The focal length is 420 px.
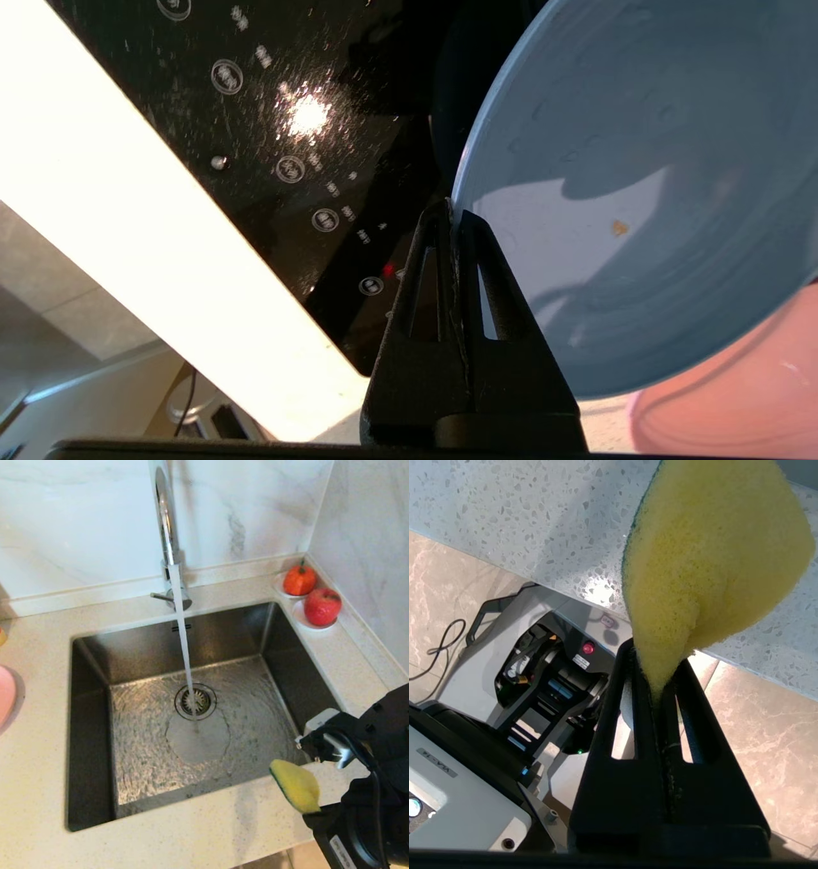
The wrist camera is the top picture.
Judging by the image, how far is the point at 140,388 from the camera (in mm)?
1466

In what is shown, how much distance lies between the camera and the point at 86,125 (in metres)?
0.18

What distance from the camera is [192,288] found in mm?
237

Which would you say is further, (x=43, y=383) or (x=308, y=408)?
(x=43, y=383)

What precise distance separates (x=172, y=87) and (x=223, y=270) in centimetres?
10.0

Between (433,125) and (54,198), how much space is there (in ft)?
0.62

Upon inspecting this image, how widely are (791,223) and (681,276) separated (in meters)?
0.05

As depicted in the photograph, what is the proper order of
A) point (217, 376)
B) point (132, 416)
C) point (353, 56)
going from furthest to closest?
point (132, 416) > point (217, 376) > point (353, 56)

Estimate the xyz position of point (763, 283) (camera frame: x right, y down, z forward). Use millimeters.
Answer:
(165, 24, 193)

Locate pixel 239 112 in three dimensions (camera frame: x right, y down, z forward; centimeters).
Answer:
(-7.3, -5.1, 17.6)

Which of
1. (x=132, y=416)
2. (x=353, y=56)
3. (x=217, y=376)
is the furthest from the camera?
(x=132, y=416)

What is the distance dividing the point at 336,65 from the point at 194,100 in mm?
62

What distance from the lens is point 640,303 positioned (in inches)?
8.13

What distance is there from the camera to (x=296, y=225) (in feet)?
0.69

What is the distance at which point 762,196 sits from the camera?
0.18 metres

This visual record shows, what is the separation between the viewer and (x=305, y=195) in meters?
0.20

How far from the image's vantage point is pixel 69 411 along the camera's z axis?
1.56 meters

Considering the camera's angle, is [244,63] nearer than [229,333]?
Yes

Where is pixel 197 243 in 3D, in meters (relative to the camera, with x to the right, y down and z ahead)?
(-0.112, 0.006, 0.219)

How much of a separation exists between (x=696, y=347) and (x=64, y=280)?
5.743ft

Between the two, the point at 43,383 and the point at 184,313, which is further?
the point at 43,383

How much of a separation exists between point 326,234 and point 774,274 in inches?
8.38

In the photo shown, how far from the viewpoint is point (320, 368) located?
0.28 metres
